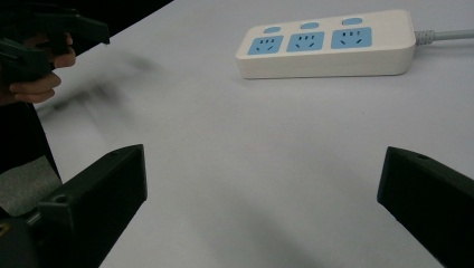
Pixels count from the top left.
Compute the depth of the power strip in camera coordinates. 219 mm, roughly.
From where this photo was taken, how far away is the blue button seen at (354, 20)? It's about 246 mm away.
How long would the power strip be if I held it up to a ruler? Best guess, 165 mm.
